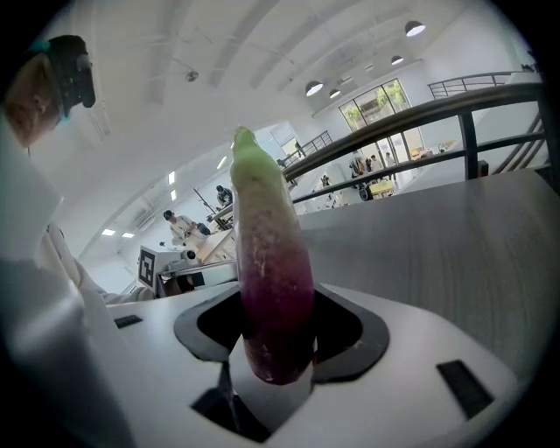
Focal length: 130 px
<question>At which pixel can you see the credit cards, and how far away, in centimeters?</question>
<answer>I can't tell, because I don't see any credit cards.</answer>
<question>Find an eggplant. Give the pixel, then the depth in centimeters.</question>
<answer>x=271, y=288, 7 cm</answer>
